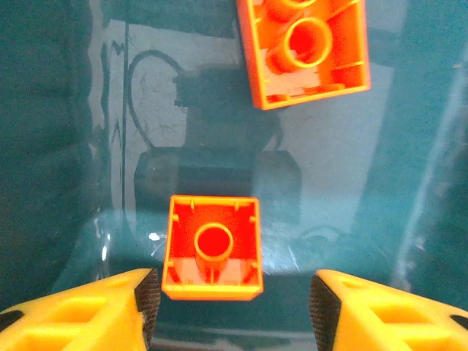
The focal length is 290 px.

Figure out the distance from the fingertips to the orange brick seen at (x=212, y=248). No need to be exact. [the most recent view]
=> 16 mm
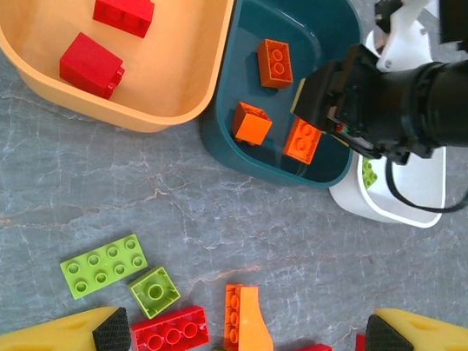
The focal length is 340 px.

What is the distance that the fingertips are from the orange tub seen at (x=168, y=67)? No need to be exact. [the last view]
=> 309 mm
